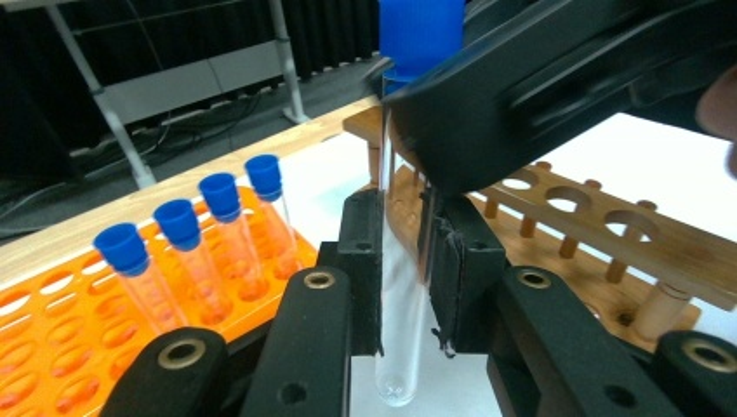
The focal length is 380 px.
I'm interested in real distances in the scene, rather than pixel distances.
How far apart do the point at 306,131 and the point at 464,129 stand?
0.46 m

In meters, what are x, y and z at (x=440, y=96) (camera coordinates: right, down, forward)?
(0.013, -0.020, 0.066)

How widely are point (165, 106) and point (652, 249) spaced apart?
1.72 m

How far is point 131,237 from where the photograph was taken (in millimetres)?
153

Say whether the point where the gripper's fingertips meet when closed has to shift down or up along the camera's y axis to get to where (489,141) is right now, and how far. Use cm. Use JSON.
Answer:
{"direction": "up", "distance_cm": 2.1}

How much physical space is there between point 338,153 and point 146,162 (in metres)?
1.62

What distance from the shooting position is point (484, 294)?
7.6 centimetres

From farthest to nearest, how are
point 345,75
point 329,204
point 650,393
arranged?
point 345,75, point 329,204, point 650,393

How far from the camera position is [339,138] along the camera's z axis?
44.2cm

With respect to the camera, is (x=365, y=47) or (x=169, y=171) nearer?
(x=169, y=171)

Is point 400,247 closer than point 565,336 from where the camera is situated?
No

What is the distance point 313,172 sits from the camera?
1.277 feet

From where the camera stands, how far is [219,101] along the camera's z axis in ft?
6.92

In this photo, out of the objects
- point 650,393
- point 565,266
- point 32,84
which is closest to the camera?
point 650,393

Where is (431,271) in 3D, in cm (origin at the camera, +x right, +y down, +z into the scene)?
(1.5, 1.4, 8.7)

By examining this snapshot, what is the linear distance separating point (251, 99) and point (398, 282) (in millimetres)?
2283

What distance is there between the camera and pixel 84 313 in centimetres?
20.8

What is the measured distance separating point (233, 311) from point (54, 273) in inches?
5.07

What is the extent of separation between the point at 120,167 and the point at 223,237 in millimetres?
1872

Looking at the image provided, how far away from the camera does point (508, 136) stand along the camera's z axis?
0.243 ft

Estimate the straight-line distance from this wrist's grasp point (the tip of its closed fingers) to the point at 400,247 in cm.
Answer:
3.2

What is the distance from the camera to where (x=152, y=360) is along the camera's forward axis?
0.185ft

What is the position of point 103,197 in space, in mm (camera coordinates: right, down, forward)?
(-1092, -50, 1543)

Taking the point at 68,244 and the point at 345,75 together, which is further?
the point at 345,75

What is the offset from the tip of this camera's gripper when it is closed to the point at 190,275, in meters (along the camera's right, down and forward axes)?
(-0.094, 0.024, 0.064)

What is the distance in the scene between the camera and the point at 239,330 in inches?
7.79

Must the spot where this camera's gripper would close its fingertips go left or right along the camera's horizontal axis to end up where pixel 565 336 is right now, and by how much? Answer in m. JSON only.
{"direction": "right", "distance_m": 0.020}
